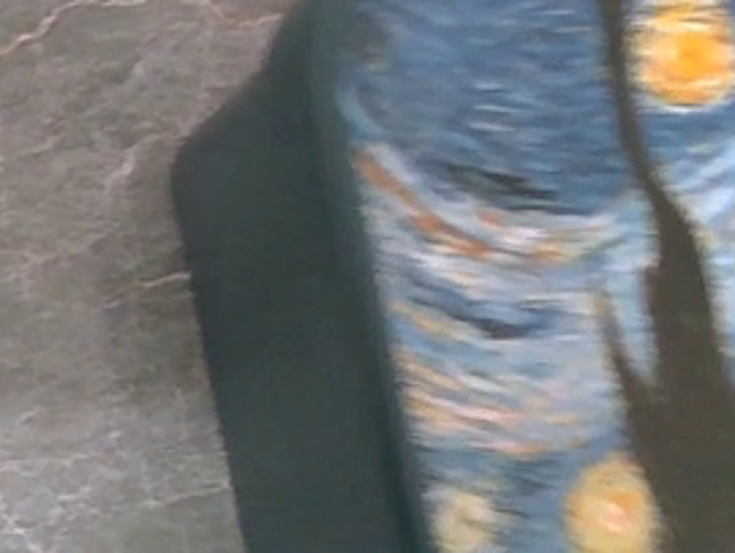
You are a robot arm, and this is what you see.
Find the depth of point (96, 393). 0.162 m
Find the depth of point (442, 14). 0.104 m
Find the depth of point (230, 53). 0.175 m
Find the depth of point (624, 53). 0.111 m
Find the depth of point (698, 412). 0.111 m
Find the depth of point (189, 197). 0.165 m
